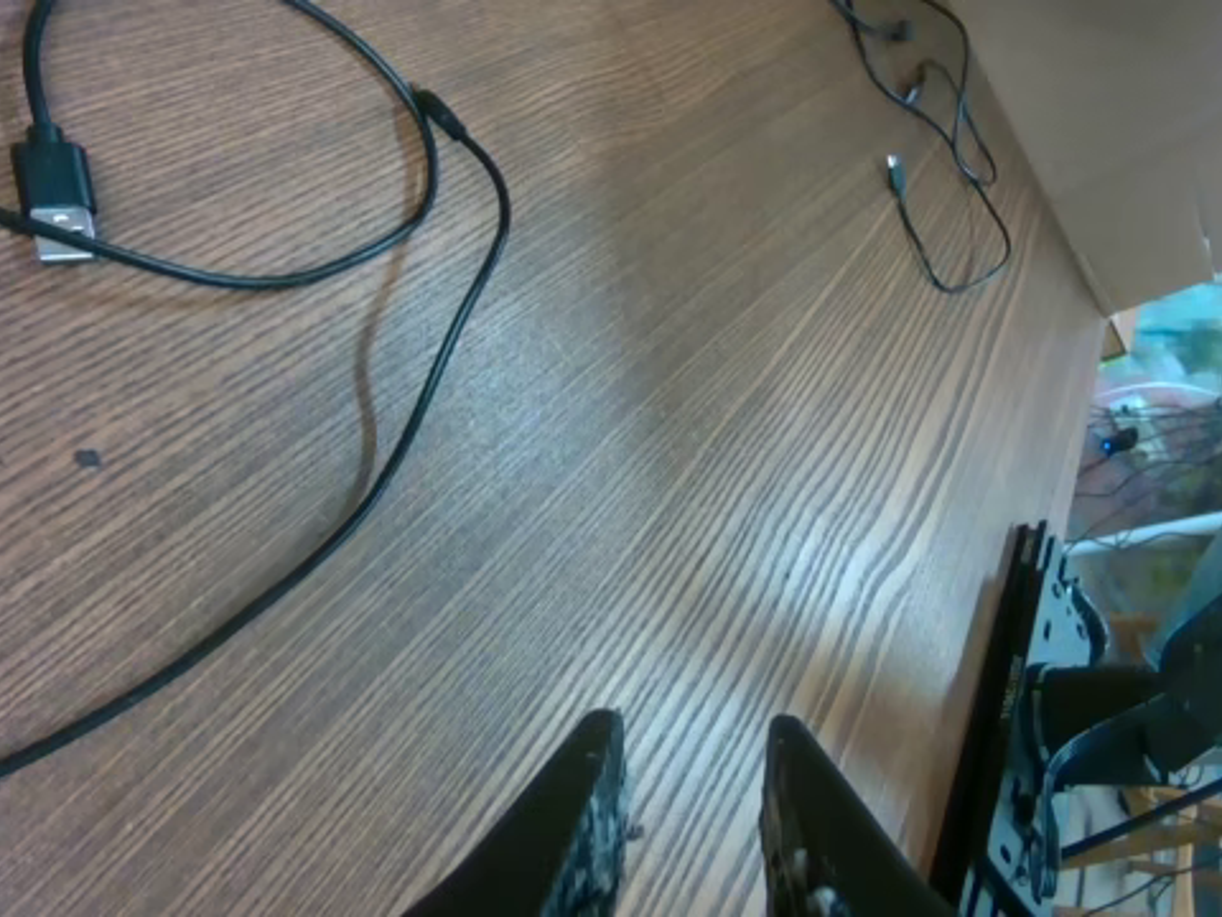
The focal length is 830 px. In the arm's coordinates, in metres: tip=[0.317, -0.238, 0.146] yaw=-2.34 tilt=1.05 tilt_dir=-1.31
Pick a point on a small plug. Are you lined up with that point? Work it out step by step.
Small plug: pixel (49, 161)
Spot straight below the gripper: (263, 769)
Error right in the image: about -0.081 m
Error up in the image: about 0.138 m
Image right, in the arm's axes = (cos(yaw), sin(yaw)) = (cos(-2.34), sin(-2.34)) = (-0.696, -0.718)
Image up, in the arm's axes = (-sin(yaw), cos(yaw)) = (0.718, -0.696)
Move = error right * image right + error up * image up = -0.081 * (-0.696, -0.718) + 0.138 * (0.718, -0.696) = (0.155, -0.038) m
Target = tip + move = (0.317, -0.238) + (0.155, -0.038) = (0.472, -0.276) m
Length of the move = sqrt(0.155^2 + (-0.038)^2) = 0.160 m
Lined up (within 0.02 m)? 0.160 >= 0.02, so no
